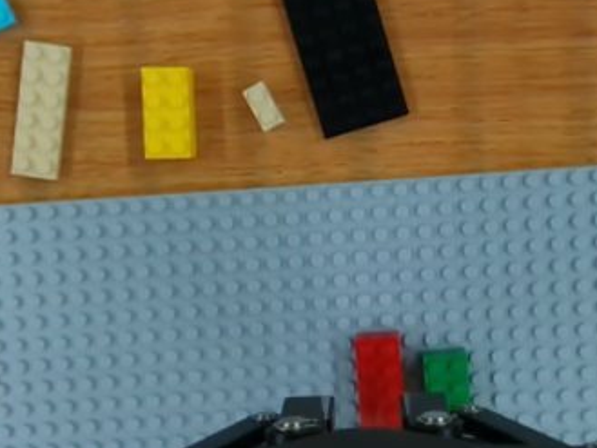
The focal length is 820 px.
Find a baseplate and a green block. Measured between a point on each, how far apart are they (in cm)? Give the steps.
Baseplate: at (184, 305), depth ≈ 30.3 cm
Green block: at (445, 361), depth ≈ 29.2 cm
Gap in the image plane ≈ 9.7 cm
Depth gap = 30.3 - 29.2 = 1.1 cm
Straight-line distance = sqrt(gap in the image plane^2 + depth gap^2) = sqrt(9.7^2 + 1.1^2) = 9.8 cm
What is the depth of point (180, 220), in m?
0.30
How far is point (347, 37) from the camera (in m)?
0.29
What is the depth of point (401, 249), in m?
0.30
